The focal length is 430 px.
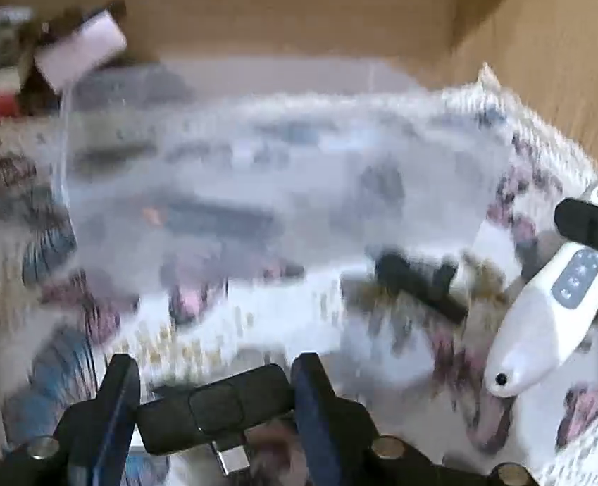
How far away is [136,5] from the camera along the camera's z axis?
0.343 m

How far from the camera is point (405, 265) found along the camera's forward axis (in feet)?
0.789

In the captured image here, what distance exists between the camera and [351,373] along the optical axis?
0.181 m

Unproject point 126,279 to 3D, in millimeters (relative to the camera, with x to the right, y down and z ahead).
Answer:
(-83, 18, 198)

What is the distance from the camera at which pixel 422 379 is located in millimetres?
173

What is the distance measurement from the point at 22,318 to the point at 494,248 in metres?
0.303

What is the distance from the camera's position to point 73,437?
0.071m

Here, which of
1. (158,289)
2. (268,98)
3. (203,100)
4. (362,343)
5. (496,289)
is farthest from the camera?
(268,98)

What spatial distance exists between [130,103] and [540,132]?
1.390 feet

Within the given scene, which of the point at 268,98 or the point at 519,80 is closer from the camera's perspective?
the point at 268,98

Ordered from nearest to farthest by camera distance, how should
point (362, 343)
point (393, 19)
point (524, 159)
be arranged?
point (362, 343) < point (524, 159) < point (393, 19)

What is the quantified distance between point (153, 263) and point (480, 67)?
0.486m

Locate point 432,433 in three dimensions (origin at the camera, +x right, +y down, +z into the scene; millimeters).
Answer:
(64, 85, 178)

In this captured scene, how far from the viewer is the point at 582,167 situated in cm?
39.4

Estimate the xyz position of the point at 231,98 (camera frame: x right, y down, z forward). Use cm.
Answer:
(-5.3, -12.1, 34.7)

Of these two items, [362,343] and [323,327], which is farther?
[323,327]

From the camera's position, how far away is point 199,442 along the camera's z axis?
10.2cm

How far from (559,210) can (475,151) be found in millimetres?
72

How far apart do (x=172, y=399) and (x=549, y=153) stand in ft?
1.557

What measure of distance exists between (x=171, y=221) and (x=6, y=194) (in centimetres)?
15.7

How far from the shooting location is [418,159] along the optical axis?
0.221m

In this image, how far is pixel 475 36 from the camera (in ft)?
1.590
